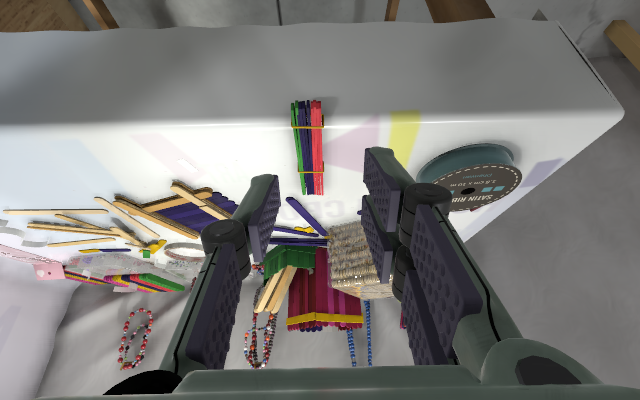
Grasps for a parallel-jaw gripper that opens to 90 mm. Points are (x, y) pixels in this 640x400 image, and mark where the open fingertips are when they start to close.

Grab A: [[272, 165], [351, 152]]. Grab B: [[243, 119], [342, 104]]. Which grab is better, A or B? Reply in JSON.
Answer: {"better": "A", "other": "off_balance"}

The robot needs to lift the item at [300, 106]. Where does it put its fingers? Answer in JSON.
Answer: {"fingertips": [[285, 153], [335, 152]]}

